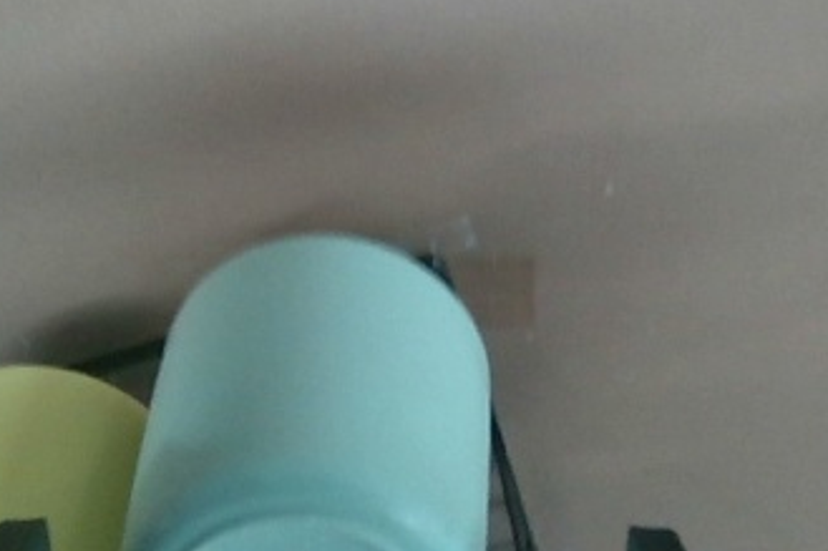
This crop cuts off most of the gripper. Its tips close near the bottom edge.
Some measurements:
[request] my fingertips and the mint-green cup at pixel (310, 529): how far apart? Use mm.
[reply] 13 mm
